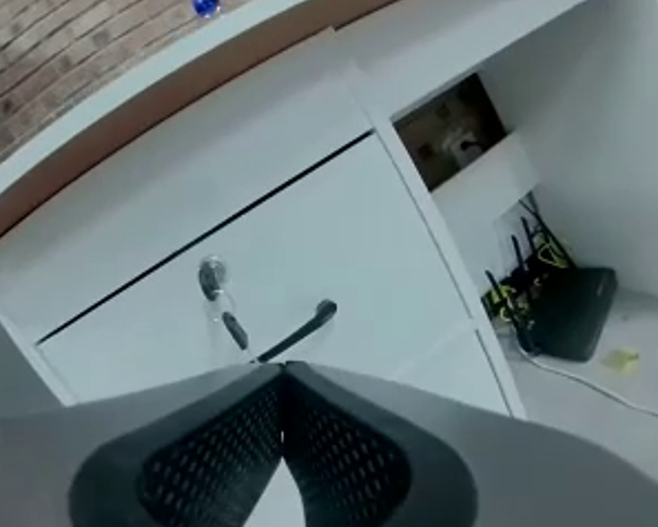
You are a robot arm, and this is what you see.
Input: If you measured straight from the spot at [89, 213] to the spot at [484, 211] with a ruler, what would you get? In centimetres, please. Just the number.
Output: 77.3
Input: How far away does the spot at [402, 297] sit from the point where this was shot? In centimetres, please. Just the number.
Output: 25.8
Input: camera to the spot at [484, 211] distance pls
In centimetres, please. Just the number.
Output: 75.0
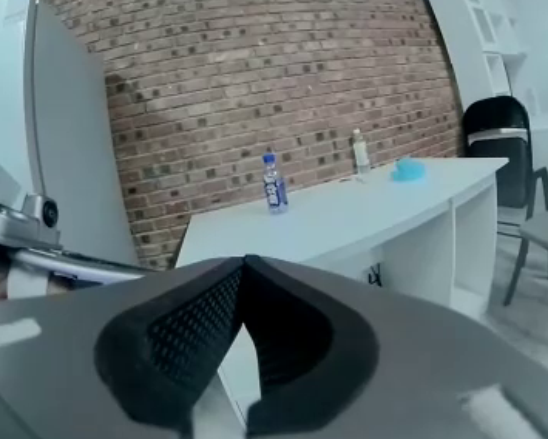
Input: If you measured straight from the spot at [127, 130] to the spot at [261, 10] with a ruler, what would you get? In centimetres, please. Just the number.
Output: 89.6
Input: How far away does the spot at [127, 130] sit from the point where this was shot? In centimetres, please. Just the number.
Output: 84.2
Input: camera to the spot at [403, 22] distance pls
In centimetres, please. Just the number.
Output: 105.8
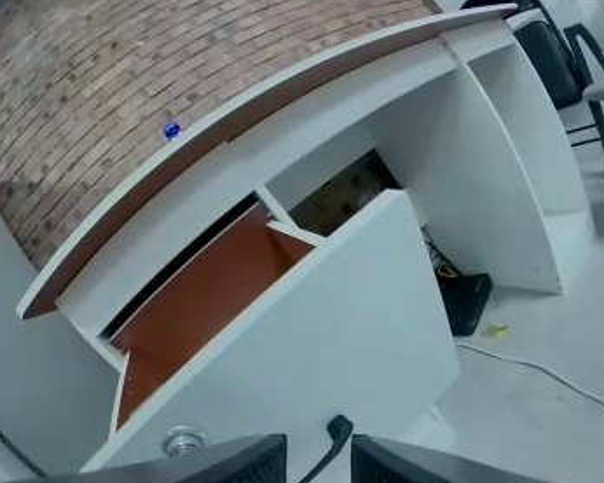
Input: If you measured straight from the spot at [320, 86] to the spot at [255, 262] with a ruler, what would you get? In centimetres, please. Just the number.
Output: 29.3
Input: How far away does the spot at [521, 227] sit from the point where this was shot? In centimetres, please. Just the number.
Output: 56.5
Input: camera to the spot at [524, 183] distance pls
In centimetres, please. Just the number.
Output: 49.8
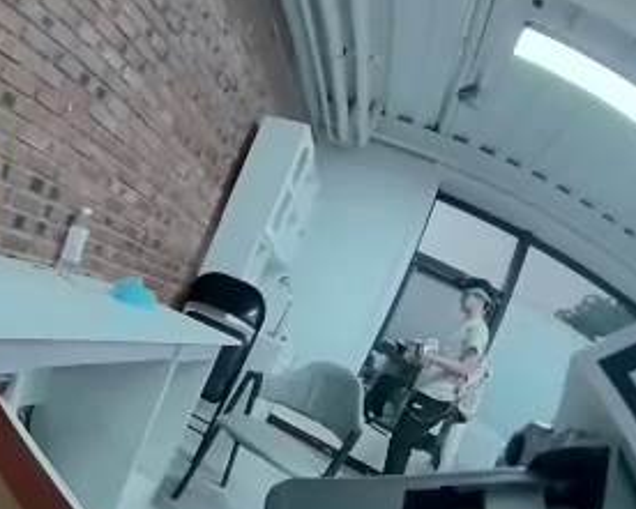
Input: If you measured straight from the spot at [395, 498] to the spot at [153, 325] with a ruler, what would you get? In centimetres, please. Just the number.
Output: 72.2
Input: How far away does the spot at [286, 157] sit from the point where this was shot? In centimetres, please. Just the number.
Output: 200.7
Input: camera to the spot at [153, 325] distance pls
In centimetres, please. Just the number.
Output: 70.5
